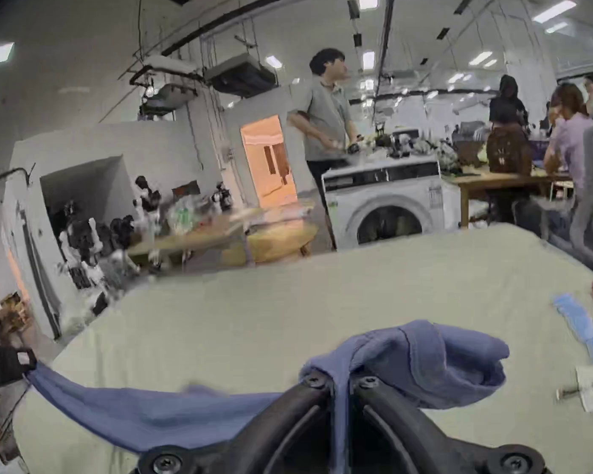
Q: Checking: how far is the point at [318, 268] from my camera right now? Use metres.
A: 0.837
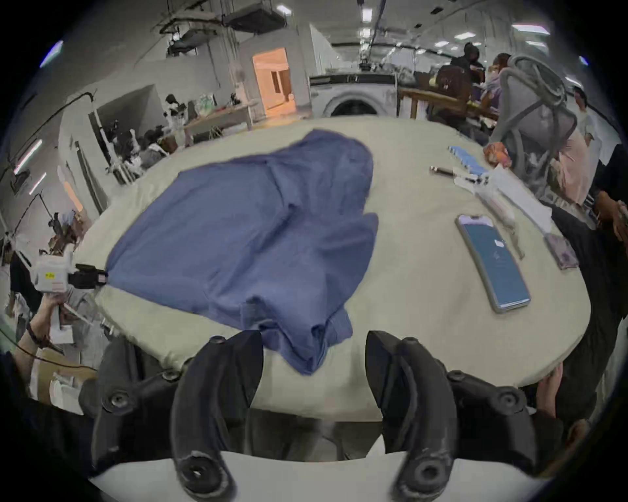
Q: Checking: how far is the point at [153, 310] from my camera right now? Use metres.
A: 0.193
